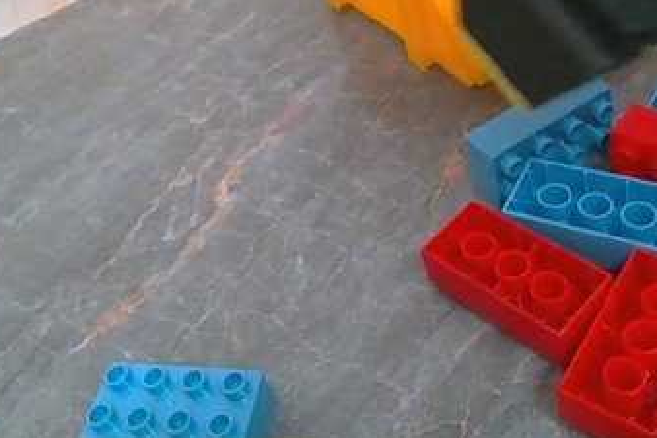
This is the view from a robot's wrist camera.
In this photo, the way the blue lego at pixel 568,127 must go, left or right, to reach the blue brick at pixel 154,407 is left.
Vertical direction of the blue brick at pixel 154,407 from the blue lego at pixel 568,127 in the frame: down
